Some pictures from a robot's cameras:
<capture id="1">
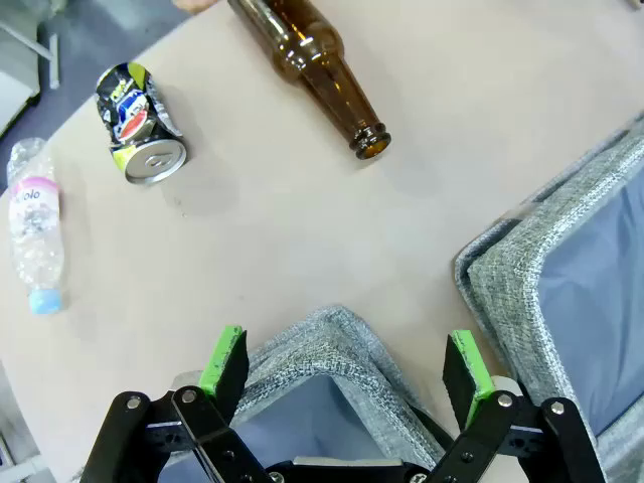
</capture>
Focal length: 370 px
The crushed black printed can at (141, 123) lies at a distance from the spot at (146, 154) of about 2.5 centimeters.
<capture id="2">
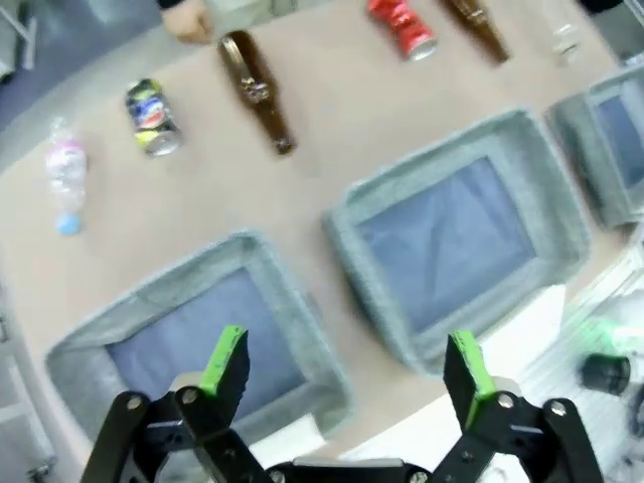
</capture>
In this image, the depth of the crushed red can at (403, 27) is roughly 44.5 centimeters.
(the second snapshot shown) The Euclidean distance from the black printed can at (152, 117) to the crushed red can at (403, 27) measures 36.4 centimeters.
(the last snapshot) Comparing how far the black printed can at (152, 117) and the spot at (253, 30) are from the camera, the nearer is the black printed can at (152, 117).
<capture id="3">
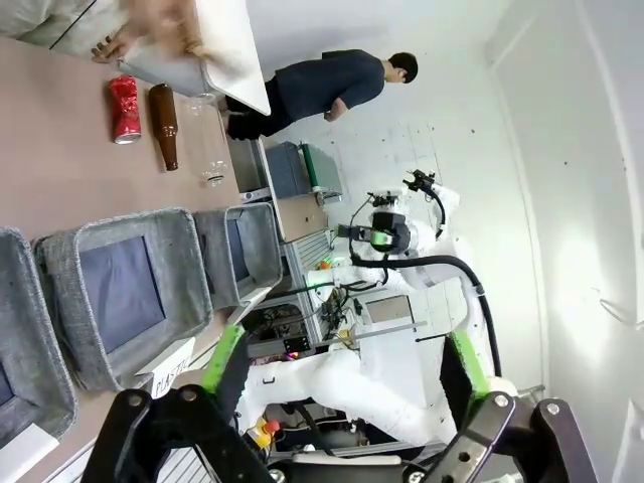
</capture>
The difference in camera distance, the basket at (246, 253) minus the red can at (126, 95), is 45.0 centimeters.
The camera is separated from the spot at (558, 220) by 271.0 centimeters.
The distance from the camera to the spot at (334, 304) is 238.9 centimeters.
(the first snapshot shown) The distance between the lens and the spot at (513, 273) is 14.6 centimeters.
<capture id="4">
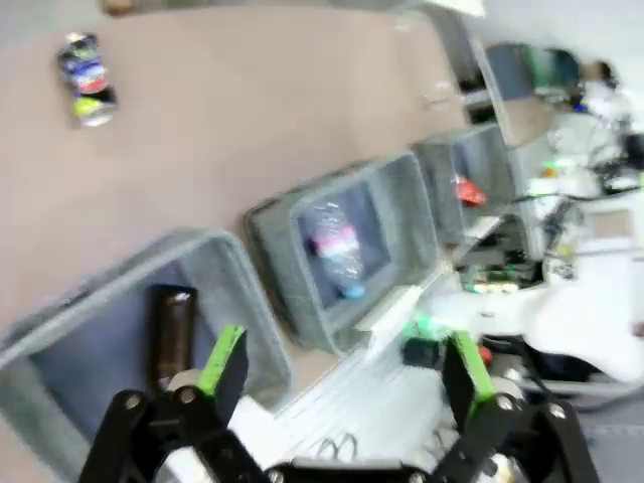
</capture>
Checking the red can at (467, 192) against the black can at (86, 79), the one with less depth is the black can.
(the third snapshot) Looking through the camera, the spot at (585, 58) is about 156.4 centimeters away.
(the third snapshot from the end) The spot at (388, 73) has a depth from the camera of 48.2 centimeters.
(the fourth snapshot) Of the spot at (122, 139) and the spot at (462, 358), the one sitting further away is the spot at (122, 139).
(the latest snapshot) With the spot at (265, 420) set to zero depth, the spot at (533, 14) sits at 212.4 centimeters.
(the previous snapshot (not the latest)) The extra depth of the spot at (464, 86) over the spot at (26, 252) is 304.4 centimeters.
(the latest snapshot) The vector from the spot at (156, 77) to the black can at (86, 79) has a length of 10.8 centimeters.
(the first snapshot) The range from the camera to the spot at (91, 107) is 30.2 centimeters.
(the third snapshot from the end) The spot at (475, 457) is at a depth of 7.4 centimeters.
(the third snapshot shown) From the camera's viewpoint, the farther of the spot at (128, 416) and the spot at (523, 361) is the spot at (523, 361).
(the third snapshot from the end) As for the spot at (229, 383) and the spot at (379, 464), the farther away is the spot at (229, 383).
